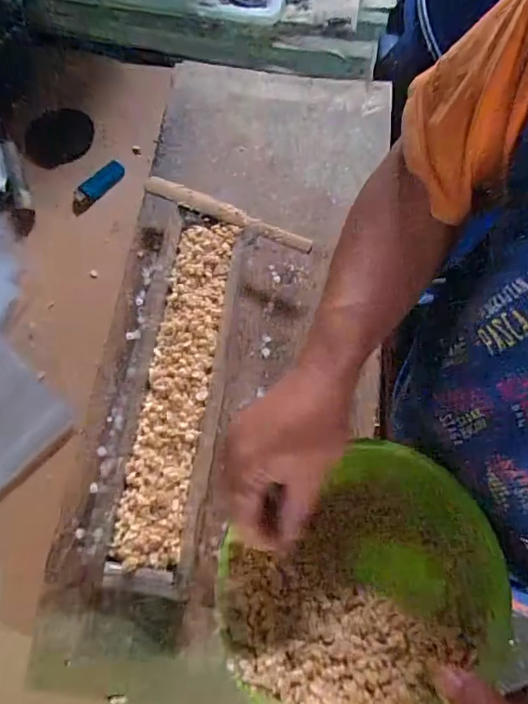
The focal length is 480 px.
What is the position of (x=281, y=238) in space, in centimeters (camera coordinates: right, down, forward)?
(2.1, -13.4, 56.5)

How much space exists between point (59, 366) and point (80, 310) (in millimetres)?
79

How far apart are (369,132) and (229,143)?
0.638 ft

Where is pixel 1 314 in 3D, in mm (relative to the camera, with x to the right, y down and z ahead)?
(-326, -47, 596)

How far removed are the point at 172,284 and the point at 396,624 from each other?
39.8 cm

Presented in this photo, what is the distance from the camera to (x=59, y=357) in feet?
1.92

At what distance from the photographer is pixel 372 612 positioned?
0.39m

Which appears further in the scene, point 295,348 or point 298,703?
point 295,348

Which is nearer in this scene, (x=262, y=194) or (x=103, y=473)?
(x=103, y=473)

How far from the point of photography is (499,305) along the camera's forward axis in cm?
27.1

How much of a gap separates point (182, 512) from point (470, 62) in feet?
1.41

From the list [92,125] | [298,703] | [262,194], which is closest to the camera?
[298,703]

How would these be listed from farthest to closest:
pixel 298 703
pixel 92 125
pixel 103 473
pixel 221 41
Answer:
pixel 221 41, pixel 92 125, pixel 103 473, pixel 298 703

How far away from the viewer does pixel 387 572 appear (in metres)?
0.41

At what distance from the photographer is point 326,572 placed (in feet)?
1.40

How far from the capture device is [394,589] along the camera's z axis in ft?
1.32

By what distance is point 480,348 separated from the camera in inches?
11.78

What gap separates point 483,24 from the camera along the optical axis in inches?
12.09

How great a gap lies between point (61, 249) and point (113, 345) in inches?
6.81

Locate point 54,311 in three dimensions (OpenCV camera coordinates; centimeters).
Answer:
(-26.5, -5.1, 60.8)

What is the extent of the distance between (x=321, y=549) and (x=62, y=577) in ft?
0.84

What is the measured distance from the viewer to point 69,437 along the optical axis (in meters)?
0.54
